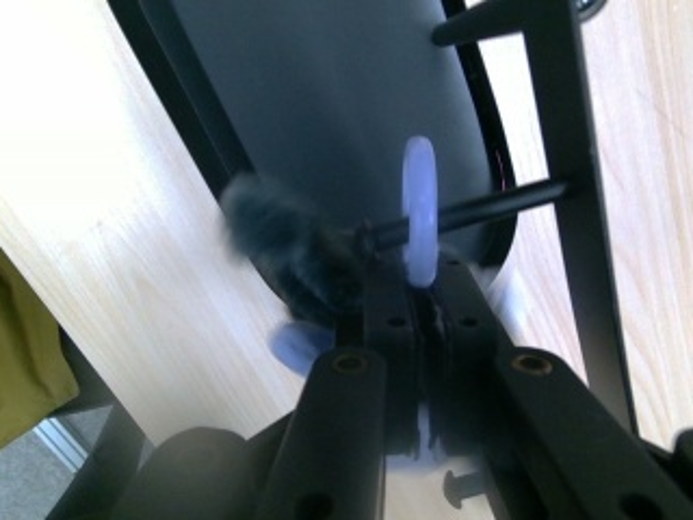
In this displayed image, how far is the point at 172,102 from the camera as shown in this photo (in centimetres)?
26.7

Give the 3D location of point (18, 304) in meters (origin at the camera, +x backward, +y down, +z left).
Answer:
(-0.395, 0.036, 0.267)

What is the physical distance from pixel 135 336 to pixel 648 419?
0.380 meters

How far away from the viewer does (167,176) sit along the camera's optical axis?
0.286m

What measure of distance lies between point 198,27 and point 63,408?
1.520ft

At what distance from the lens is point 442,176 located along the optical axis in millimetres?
270

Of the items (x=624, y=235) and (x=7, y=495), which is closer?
(x=624, y=235)

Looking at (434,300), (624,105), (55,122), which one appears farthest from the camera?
(55,122)

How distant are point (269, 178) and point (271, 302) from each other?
84mm

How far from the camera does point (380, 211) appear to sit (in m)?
0.282

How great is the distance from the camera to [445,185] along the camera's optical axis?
0.894 feet

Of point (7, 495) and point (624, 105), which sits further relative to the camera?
point (7, 495)

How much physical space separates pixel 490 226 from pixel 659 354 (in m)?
0.162

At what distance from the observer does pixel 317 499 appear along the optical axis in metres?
0.050

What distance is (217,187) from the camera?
284mm

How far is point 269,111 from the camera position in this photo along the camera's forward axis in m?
0.264

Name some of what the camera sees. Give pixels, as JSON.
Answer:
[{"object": "thin black peg", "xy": [497, 202]}]

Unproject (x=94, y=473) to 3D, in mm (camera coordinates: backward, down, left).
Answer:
(-542, 241, 283)
